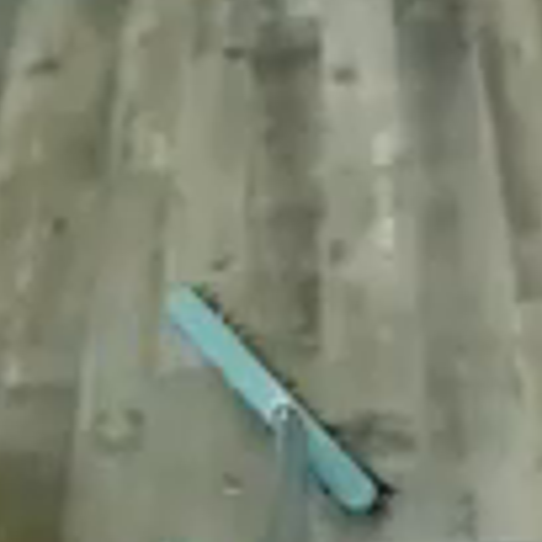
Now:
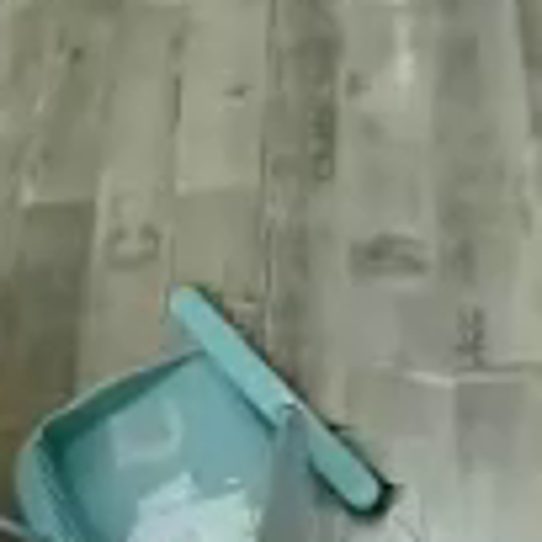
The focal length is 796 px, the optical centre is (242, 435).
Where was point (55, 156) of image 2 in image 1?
[39, 333]
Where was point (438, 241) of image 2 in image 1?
[427, 417]
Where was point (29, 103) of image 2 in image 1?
[12, 278]
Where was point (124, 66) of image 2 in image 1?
[107, 238]
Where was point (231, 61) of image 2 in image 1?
[211, 231]
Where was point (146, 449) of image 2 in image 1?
out of view
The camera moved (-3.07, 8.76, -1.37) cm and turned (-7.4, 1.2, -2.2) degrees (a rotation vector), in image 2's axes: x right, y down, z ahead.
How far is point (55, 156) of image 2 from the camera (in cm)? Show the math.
In image 1: (39, 333)
Lens distortion: too large to triangulate
Depth by eye ≈ 92.7 cm
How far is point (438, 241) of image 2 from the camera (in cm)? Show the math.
In image 1: (427, 417)
Lens distortion: too large to triangulate
Depth by eye ≈ 79.3 cm
